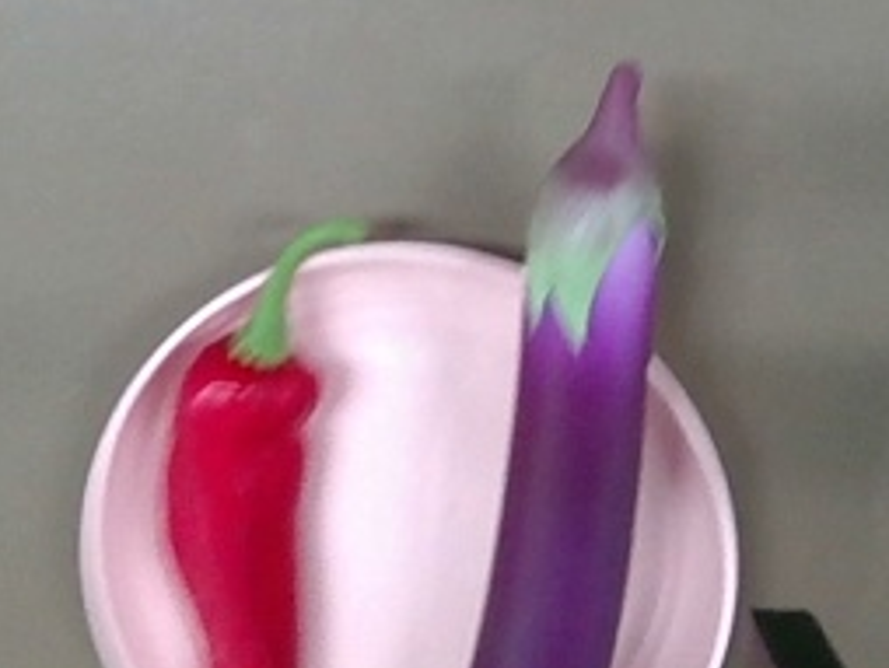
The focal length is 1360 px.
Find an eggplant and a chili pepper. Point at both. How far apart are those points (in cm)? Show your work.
Eggplant: at (540, 666), depth ≈ 36.6 cm
Chili pepper: at (246, 389), depth ≈ 38.9 cm
Offset in the image plane ≈ 10.9 cm
Depth offset = 38.9 - 36.6 = 2.3 cm
Straight-line distance = √(offset in the image plane² + depth offset²) = √(10.9² + 2.3²) = 11.1 cm
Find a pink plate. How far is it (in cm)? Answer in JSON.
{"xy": [407, 327], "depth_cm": 42.2}
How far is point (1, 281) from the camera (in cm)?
43.8
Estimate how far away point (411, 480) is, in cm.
42.8
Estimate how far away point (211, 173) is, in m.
0.43
